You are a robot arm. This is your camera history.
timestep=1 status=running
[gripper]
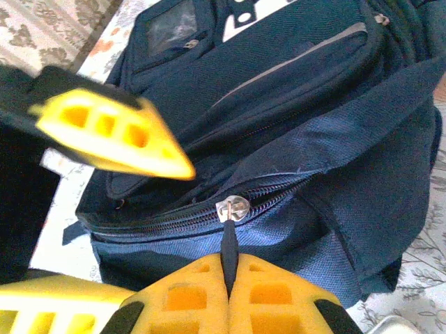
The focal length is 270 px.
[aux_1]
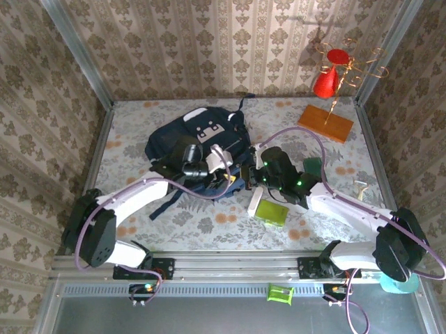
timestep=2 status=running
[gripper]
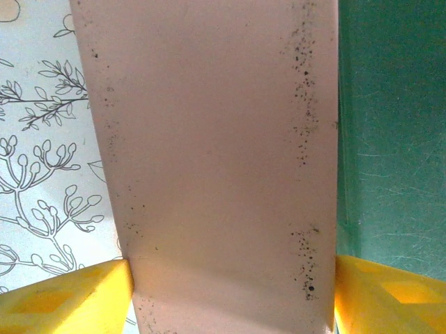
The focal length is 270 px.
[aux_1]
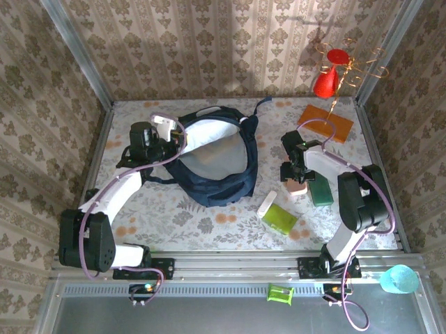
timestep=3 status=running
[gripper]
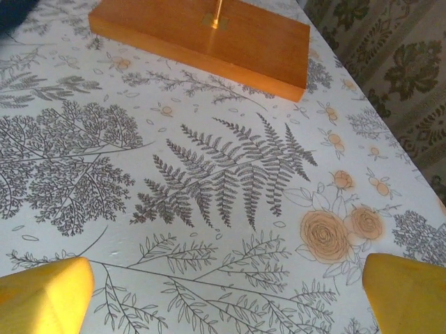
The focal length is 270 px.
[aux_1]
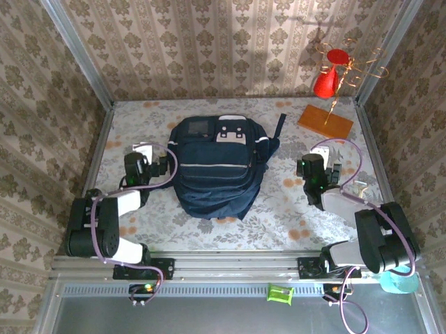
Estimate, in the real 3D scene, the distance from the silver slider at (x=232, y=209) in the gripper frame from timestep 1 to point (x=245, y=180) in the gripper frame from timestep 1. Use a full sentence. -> The distance of the silver slider at (x=232, y=209) in the gripper frame from timestep 1 from point (x=245, y=180) in the gripper frame from timestep 1 is about 13 millimetres.
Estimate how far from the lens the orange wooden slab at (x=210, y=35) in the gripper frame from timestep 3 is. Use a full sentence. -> The depth of the orange wooden slab at (x=210, y=35) in the gripper frame from timestep 3 is 268 millimetres.
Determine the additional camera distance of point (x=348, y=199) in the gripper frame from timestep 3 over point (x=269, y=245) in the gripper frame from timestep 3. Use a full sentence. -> Depth-wise, point (x=348, y=199) in the gripper frame from timestep 3 exceeds point (x=269, y=245) in the gripper frame from timestep 3 by 36 millimetres.
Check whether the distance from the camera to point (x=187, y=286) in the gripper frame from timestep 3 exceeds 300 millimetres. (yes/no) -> No.
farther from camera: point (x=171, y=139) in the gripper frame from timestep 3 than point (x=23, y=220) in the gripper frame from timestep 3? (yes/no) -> Yes.
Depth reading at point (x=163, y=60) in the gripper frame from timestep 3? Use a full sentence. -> Seen from the camera, point (x=163, y=60) in the gripper frame from timestep 3 lies at a depth of 258 millimetres.
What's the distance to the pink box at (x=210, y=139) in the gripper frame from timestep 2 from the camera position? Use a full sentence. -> From the lens, the pink box at (x=210, y=139) in the gripper frame from timestep 2 is about 76 millimetres away.
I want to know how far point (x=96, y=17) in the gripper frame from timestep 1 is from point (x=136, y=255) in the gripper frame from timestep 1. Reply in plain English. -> Straight-line distance, point (x=96, y=17) in the gripper frame from timestep 1 to point (x=136, y=255) in the gripper frame from timestep 1: 685 millimetres.
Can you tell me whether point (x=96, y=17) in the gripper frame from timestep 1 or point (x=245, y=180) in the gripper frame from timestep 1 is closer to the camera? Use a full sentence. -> In the depth comparison of point (x=96, y=17) in the gripper frame from timestep 1 and point (x=245, y=180) in the gripper frame from timestep 1, the closer one is point (x=245, y=180) in the gripper frame from timestep 1.
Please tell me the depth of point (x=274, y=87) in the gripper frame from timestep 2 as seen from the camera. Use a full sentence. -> The estimated depth of point (x=274, y=87) in the gripper frame from timestep 2 from the camera is 71 millimetres.
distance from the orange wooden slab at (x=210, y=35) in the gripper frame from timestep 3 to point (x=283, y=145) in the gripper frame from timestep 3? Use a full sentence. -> The orange wooden slab at (x=210, y=35) in the gripper frame from timestep 3 and point (x=283, y=145) in the gripper frame from timestep 3 sit about 133 millimetres from each other.
